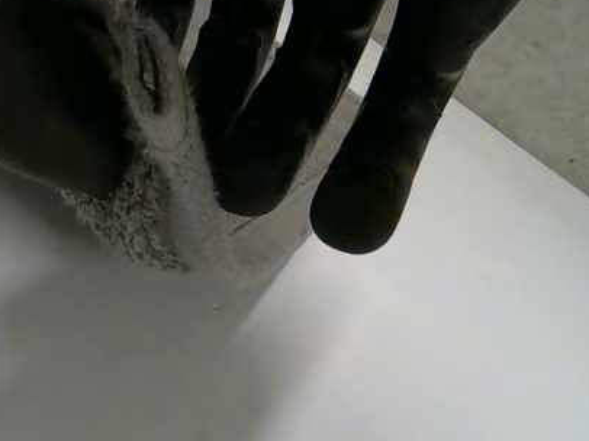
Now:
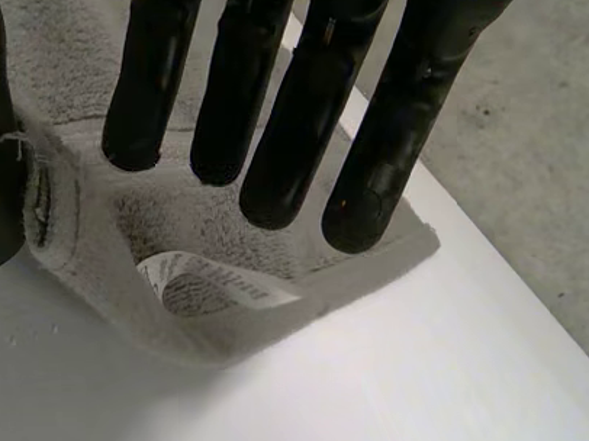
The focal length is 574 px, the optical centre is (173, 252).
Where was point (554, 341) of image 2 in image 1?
[571, 202]
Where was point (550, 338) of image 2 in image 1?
[566, 200]
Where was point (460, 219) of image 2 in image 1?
[460, 112]
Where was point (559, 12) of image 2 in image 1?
out of view
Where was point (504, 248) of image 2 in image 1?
[508, 130]
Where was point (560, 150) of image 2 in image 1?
[541, 24]
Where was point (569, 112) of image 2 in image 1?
out of view
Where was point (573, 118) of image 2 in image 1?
out of view
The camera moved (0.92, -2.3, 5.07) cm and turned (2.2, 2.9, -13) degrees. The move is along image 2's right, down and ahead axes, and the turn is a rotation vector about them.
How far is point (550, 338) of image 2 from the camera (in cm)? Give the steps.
Same point in image 1: (566, 200)
Lens distortion: too large to triangulate
Depth: about 50.4 cm
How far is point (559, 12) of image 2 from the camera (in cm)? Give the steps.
Same point in image 1: out of view, so can't triangulate
Depth: about 52.7 cm
